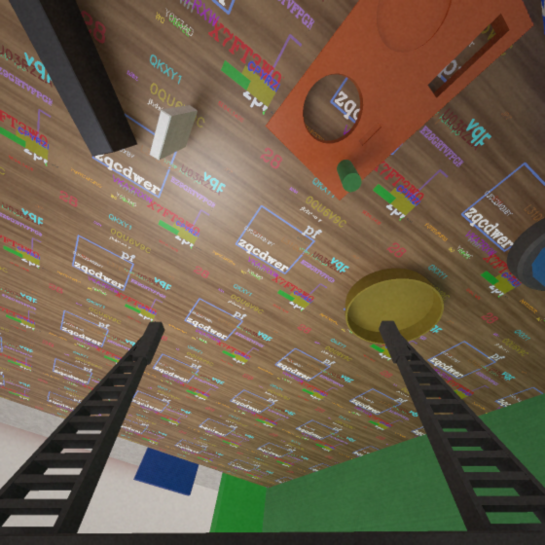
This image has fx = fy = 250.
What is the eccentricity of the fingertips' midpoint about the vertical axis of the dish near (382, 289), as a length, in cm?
18.4
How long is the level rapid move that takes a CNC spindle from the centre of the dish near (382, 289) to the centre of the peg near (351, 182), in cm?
18.7
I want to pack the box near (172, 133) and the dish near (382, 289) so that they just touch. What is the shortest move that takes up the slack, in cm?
23.9
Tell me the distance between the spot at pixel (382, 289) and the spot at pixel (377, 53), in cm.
22.9
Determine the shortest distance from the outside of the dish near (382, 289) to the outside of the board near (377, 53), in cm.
10.5
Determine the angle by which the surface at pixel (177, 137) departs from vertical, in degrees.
0
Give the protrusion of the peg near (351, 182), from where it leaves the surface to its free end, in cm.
4.5
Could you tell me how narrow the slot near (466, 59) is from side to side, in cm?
1.2
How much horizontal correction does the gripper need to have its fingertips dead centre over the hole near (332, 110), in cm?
8.8
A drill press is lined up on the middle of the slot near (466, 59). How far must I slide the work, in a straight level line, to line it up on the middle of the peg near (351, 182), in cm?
10.3
